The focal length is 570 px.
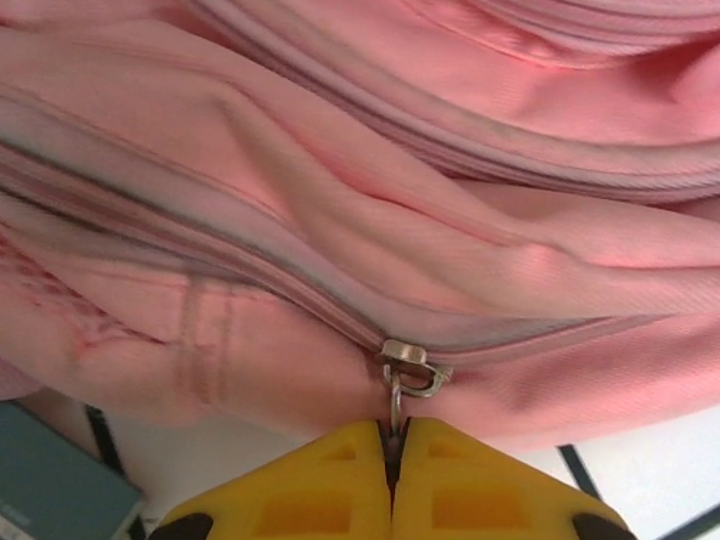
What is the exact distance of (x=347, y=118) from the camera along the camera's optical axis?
4.13 inches

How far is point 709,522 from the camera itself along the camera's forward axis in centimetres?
13.2

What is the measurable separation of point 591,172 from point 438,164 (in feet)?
0.101

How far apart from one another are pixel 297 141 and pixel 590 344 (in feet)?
0.231

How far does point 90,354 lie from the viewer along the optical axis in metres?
0.110

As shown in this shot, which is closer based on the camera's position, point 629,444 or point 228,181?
point 228,181

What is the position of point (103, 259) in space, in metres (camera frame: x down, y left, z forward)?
(-0.002, 0.050, 0.111)

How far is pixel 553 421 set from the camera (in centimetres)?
11.2

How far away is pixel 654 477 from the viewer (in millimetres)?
134

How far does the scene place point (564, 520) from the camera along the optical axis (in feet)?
0.206

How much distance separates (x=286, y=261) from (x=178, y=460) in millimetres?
61

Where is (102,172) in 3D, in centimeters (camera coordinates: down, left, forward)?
(-1.8, 4.8, 10.6)

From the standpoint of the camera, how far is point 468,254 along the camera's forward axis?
0.334 ft

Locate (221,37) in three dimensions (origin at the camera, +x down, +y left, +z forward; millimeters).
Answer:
(-47, 28, 113)

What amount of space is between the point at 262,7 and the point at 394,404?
80 mm

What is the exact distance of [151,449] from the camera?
0.445 ft

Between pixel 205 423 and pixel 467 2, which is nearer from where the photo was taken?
pixel 467 2

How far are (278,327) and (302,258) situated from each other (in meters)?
0.015

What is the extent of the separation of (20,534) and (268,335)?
0.228 feet

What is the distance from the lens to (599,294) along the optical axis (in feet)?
0.336

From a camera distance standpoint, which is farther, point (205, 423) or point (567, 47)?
point (205, 423)
